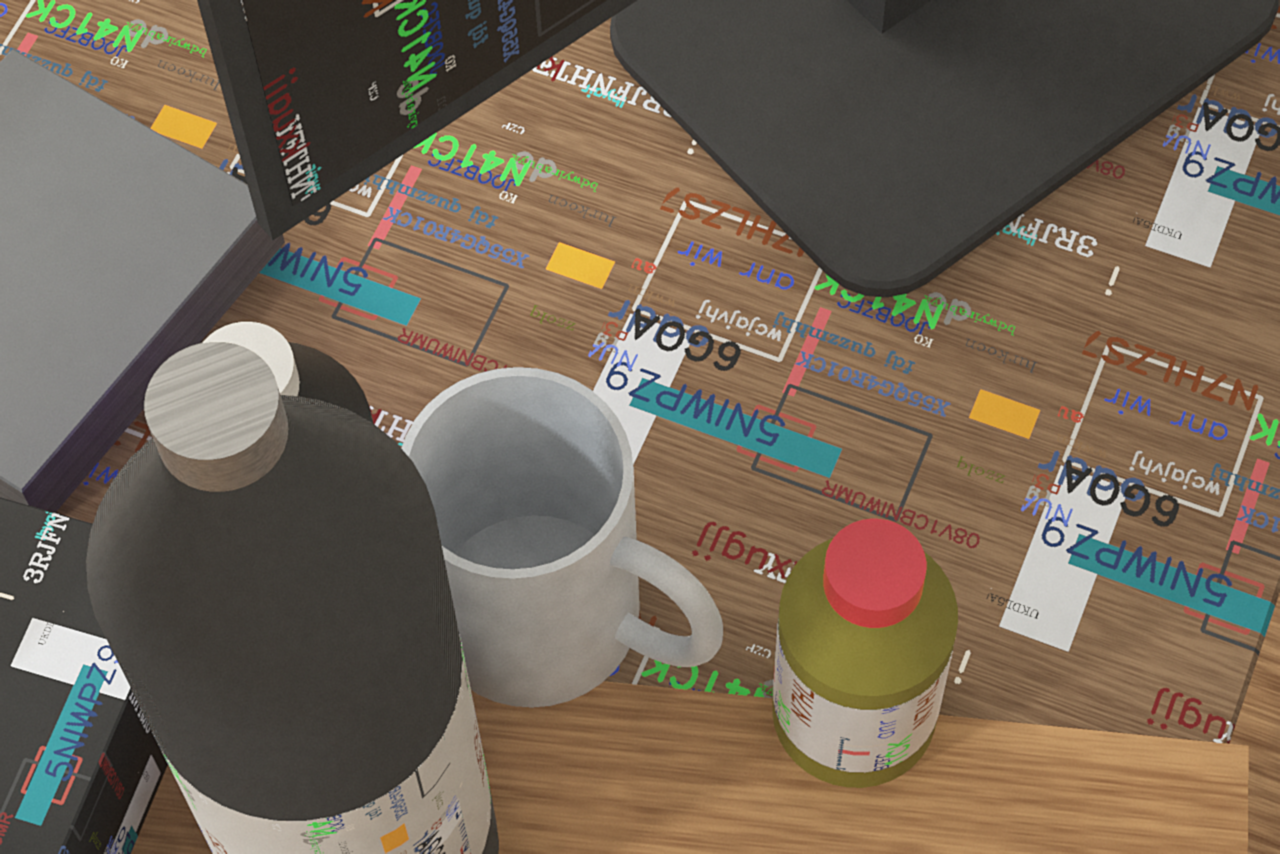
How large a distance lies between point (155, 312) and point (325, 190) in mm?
147

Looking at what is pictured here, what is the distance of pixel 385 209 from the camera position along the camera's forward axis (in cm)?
97.8

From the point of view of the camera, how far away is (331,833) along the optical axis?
28.11 inches

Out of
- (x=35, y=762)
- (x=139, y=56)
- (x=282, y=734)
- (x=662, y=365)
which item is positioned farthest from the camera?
(x=139, y=56)

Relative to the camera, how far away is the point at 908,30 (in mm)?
999

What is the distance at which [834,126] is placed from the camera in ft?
3.213

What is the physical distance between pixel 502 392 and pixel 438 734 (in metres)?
0.155

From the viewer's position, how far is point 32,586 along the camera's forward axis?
0.835 meters

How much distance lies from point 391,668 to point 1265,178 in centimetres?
46.8

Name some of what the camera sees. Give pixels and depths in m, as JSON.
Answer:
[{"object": "bottle", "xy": [862, 655], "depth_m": 0.789}]

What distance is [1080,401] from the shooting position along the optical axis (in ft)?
3.066

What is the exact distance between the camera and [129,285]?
928 millimetres

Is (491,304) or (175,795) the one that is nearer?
(175,795)

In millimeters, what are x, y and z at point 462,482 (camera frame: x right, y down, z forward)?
(-59, 18, 872)

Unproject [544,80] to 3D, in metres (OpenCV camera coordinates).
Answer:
(-0.037, -0.133, 1.004)

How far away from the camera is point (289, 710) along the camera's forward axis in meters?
0.635

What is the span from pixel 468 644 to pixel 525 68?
7.30 inches

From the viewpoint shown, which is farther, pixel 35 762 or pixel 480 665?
pixel 480 665
